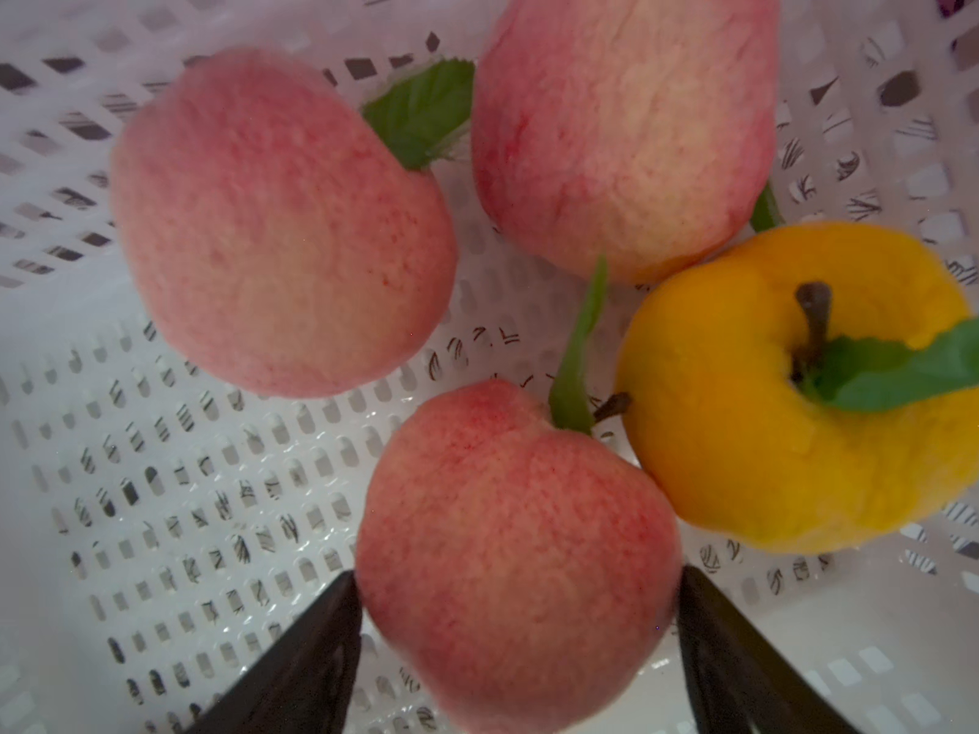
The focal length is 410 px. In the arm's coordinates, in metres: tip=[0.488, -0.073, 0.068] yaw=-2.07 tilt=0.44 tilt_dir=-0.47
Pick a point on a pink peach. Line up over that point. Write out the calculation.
Pink peach: at (512, 540)
Where the gripper would land: (520, 595)
Gap right in the picture: about -0.001 m
Gap up in the picture: about 0.021 m
Picture right, in the arm's axes = (cos(yaw), sin(yaw)) = (cos(-2.07), sin(-2.07)) = (-0.479, -0.878)
Picture up, in the arm's axes = (-sin(yaw), cos(yaw)) = (0.878, -0.479)
Move = gap right * picture right + gap up * picture up = -0.001 * (-0.479, -0.878) + 0.021 * (0.878, -0.479) = (0.019, -0.009) m
New position = tip + move = (0.488, -0.073) + (0.019, -0.009) = (0.507, -0.082) m
Distance to move = sqrt(0.019^2 + (-0.009)^2) = 0.021 m
Lined up before the move (within 0.02 m)? 0.021 >= 0.02, so no
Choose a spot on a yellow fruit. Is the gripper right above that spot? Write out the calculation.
Yellow fruit: at (800, 414)
Where the gripper would land: (520, 595)
Gap right in the picture: about 0.054 m
Gap up in the picture: about 0.042 m
Picture right, in the arm's axes = (cos(yaw), sin(yaw)) = (cos(-2.07), sin(-2.07)) = (-0.479, -0.878)
Picture up, in the arm's axes = (-sin(yaw), cos(yaw)) = (0.878, -0.479)
Move = gap right * picture right + gap up * picture up = 0.054 * (-0.479, -0.878) + 0.042 * (0.878, -0.479) = (0.011, -0.068) m
New position = tip + move = (0.488, -0.073) + (0.011, -0.068) = (0.499, -0.141) m
Distance to move = sqrt(0.011^2 + (-0.068)^2) = 0.069 m
Lined up (within 0.02 m)? 0.069 >= 0.02, so no
